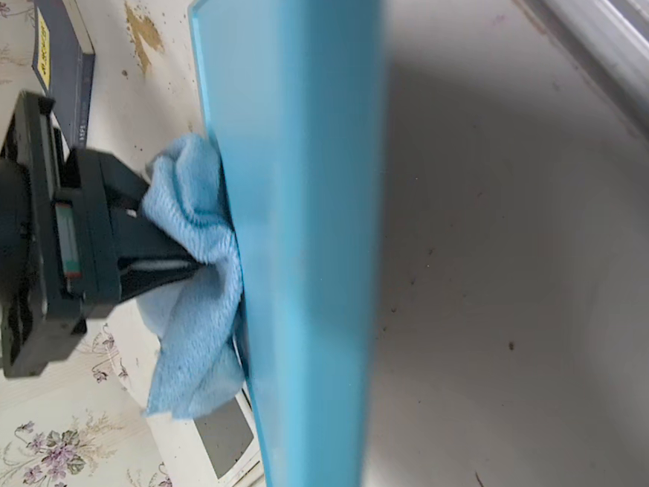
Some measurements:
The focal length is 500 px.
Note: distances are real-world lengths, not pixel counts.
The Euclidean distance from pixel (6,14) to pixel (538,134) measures 763 mm.
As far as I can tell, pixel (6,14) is 672 mm from the camera.
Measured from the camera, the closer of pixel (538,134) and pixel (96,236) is pixel (538,134).
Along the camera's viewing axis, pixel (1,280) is 186 mm out.
